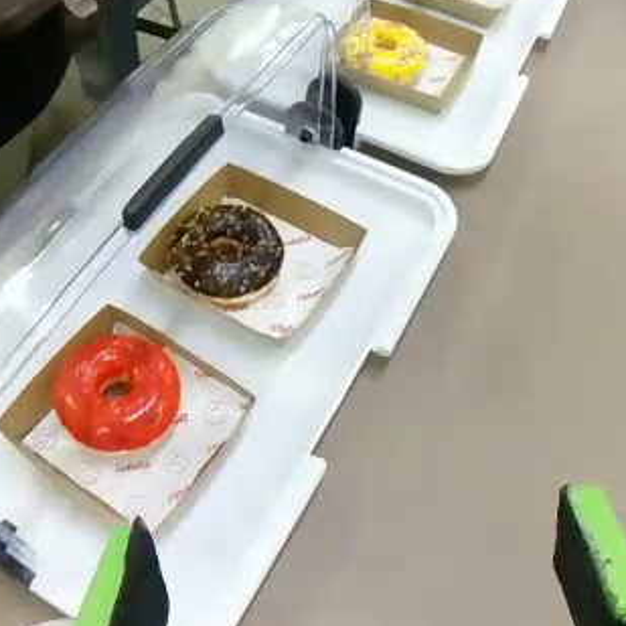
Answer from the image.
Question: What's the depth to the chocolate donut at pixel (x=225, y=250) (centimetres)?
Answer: 58.5 cm

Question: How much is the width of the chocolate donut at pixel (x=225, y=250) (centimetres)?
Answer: 8.7 cm

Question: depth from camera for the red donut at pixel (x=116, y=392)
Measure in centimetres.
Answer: 51.5 cm

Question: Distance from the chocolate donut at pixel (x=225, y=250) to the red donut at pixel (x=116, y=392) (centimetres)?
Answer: 14.7 cm

